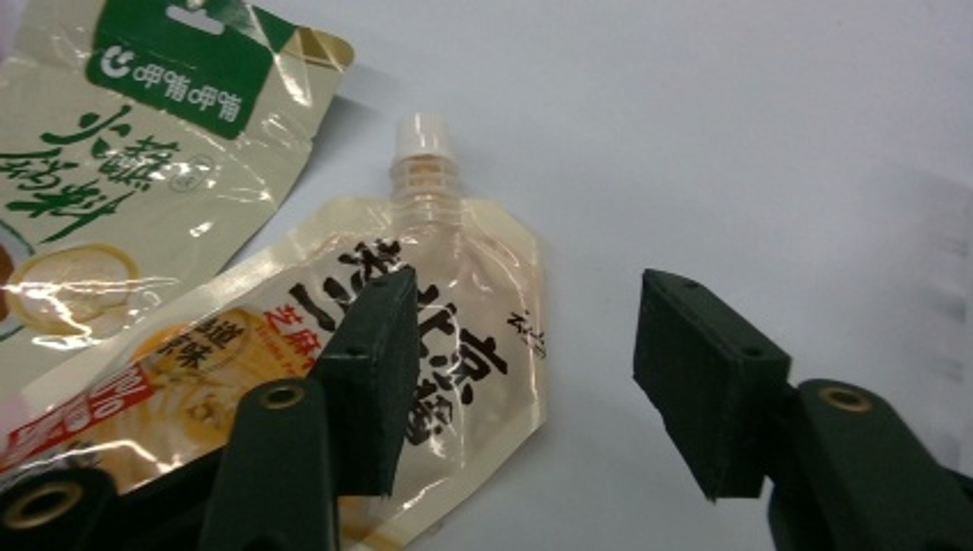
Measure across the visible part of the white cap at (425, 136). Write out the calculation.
Real size: about 1.8 cm
Opposite edges: (397, 138), (445, 136)
Size in pixels = sqrt((445 - 397)^2 + (138 - 136)^2) = 48 px
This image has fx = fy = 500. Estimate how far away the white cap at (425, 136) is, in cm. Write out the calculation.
Depth = focal length * real size / size in pixels = 500 * 1.8 / 48 = 18.8 cm
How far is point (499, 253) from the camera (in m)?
0.160
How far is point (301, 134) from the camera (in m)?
0.174
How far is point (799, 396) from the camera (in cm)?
6.6
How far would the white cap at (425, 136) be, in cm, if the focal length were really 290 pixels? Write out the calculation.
Depth = focal length * real size / size in pixels = 290 * 1.8 / 48 = 10.9 cm
